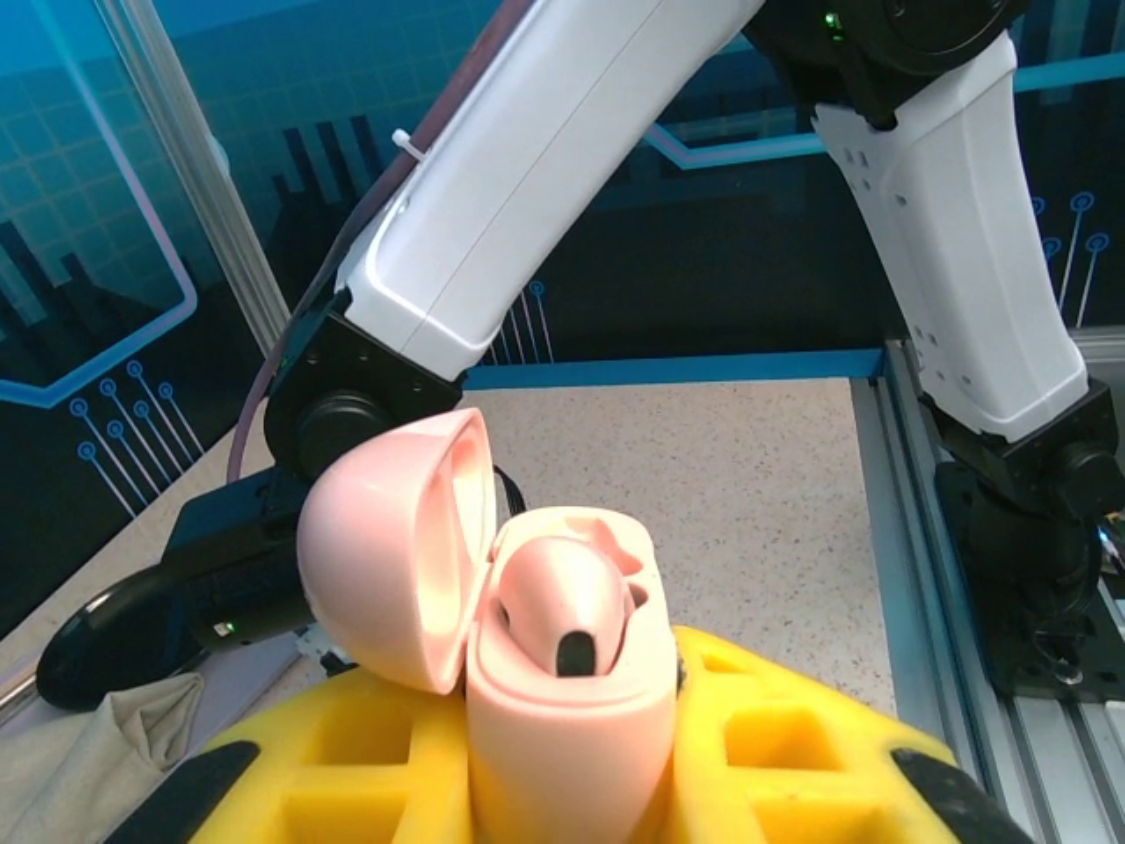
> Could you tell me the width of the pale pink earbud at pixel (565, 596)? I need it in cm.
Around 1.3 cm across.
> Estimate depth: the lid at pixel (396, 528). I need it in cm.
Roughly 5.9 cm from the viewpoint.
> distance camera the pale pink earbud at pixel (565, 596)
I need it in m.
Approximately 0.060 m.
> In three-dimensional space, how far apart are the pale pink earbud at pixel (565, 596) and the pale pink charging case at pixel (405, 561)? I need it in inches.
Roughly 0.6 in.
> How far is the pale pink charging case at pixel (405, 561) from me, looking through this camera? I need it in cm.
Looks like 5.8 cm.
